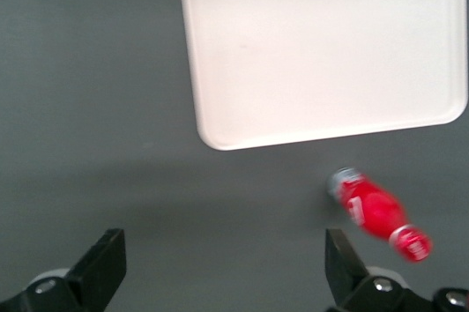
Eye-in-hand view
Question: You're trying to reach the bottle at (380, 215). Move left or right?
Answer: Right

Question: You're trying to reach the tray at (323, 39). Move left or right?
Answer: Right

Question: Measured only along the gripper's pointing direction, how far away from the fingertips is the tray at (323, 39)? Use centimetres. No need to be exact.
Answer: 33 centimetres

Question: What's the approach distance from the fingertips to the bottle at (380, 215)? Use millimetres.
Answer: 201 millimetres

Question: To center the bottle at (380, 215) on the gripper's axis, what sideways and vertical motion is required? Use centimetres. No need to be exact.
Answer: Right by 16 centimetres, down by 8 centimetres

